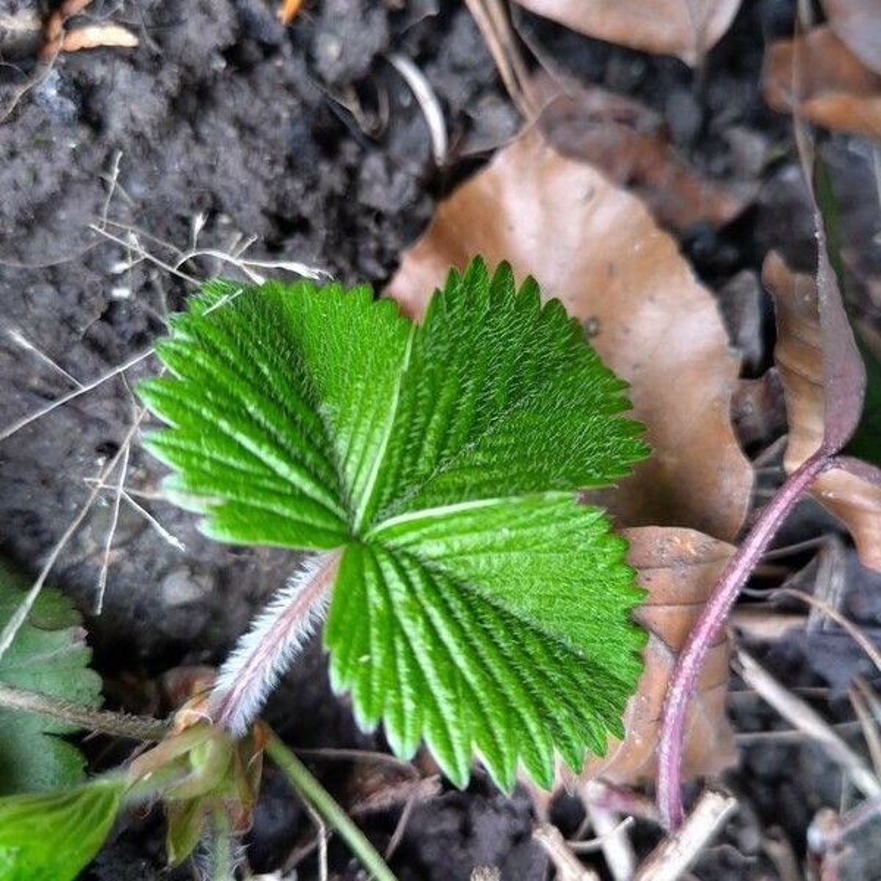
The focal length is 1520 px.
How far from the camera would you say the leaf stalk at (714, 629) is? 16.5cm
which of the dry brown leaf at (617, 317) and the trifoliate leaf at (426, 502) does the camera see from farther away the dry brown leaf
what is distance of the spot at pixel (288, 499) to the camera 15.0cm
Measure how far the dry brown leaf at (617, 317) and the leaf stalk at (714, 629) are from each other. 3.9cm
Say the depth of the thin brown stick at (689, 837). 17.1cm
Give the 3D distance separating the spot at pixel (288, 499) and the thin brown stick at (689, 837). 6.1cm
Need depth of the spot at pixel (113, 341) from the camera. 16.9cm
